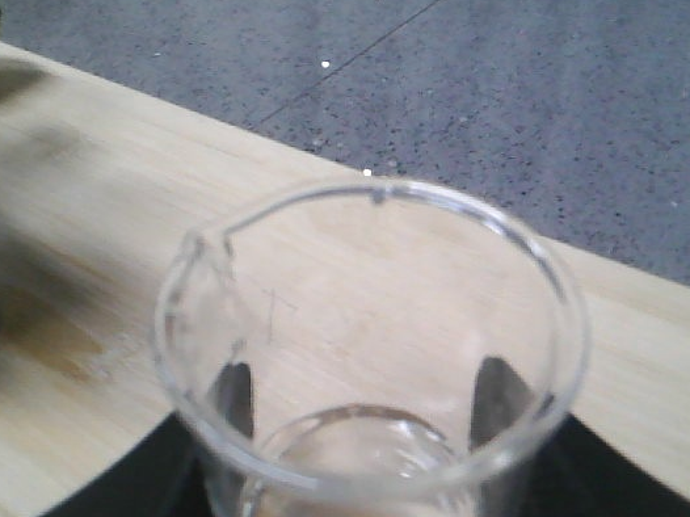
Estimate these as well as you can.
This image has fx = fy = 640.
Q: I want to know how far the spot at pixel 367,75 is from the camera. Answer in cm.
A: 33 centimetres.
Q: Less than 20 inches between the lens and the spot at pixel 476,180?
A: Yes.
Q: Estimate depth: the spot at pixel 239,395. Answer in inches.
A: 4 inches.
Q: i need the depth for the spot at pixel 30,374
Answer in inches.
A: 7 inches.
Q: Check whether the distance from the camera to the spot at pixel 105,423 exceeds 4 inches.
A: Yes.
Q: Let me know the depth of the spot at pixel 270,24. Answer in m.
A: 0.38 metres.
